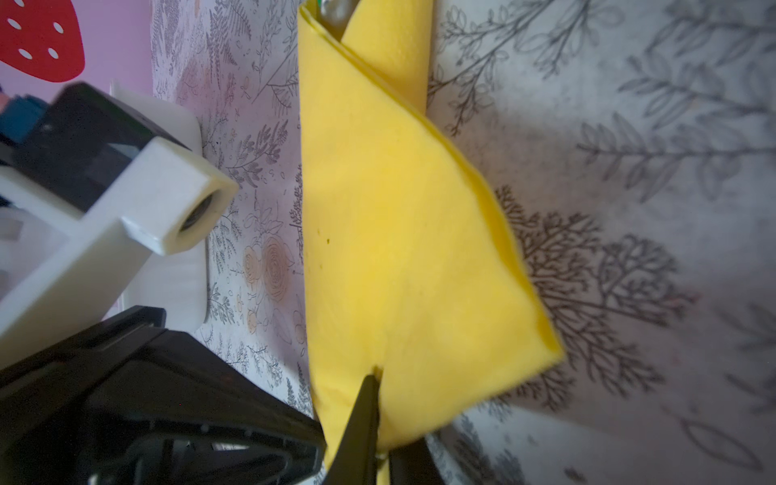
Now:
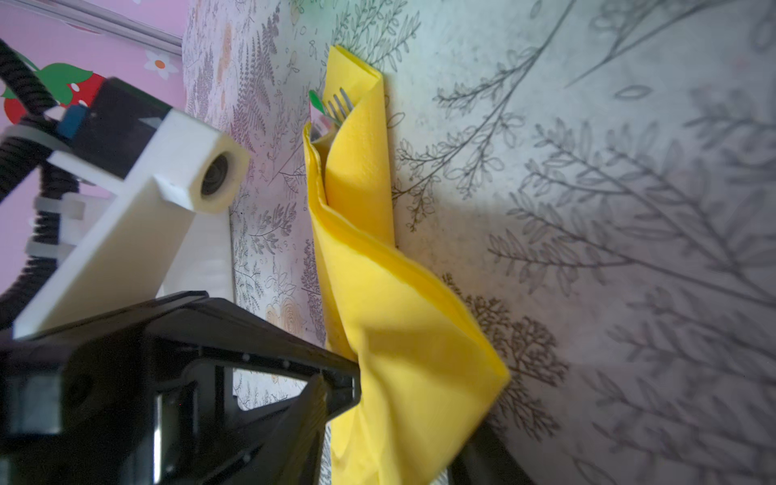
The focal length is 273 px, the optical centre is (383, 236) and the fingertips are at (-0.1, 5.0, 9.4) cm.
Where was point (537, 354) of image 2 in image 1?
[641, 284]
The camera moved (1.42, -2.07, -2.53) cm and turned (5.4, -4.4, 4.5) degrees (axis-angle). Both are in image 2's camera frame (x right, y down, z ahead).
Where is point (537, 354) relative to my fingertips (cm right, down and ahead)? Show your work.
Match in image 1: (641, 284)
Lens distortion: small
Without the rotation = (641, 284) rotated by (-5.4, 4.4, -4.5) degrees = (694, 293)
Shift in x = 694 - 537 = 157 px
Pixels from centre = 694 - 383 = 311 px
Depth = (focal length * move right - pixels from centre * move ahead) / shift = (273 * 1.42 - 311 * (-2.53)) / 157 = (387.66 - (-786.83)) / 157 = 1174.49 / 157 = 7.5 cm
Right of the camera ≈ 4.3 cm
Down from the camera ≈ 3.0 cm
Offset = (right, down, depth) - fingertips = (4.3, 3.0, 7.5) - (-0.1, 5.0, 9.4) = (4.4, -2.0, -1.9) cm
Is that point where the fingertips would close? no
